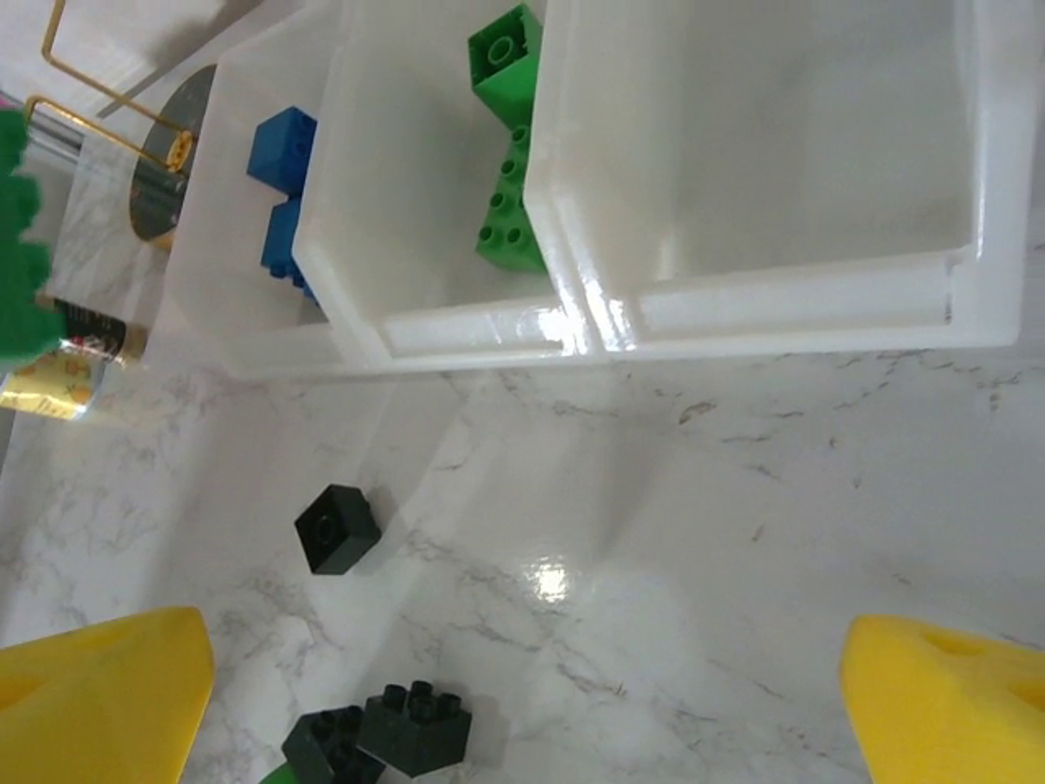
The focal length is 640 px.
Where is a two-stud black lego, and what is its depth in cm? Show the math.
Pixel: (415, 730)
Edge pixels: (365, 704), (465, 750)
Size in the image = √((465 - 365)² + (750 - 704)²) = 110 px
True size ≈ 4.4 cm
Depth = focal length · true size / size in the image = 640 · 4.4 / 110 = 25.6 cm
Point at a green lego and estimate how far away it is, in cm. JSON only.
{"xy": [30, 330], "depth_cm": 14.2}
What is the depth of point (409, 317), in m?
0.274
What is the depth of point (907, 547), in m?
0.193
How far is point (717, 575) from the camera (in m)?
0.223
